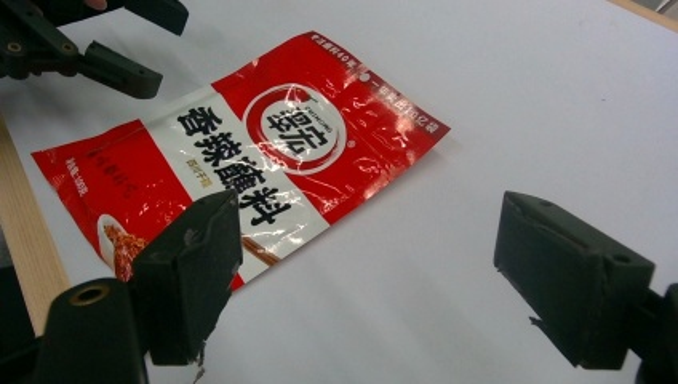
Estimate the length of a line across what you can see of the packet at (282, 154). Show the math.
Real span ≈ 22.1 cm
Edge pixels: (89, 240), (408, 99)
Span in pixels = √((408 − 89)² + (240 − 99)²) = 349 px
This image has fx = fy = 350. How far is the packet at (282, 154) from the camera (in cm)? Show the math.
Distance from the camera = focal length × real span / span in pixels = 350 × 22.1 / 349 = 22.2 cm
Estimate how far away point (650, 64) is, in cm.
29.3
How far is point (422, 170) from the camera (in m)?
0.24
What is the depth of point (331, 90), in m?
0.26
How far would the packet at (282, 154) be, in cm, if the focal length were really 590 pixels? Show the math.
Distance from the camera = focal length × real span / span in pixels = 590 × 22.1 / 349 = 37.4 cm
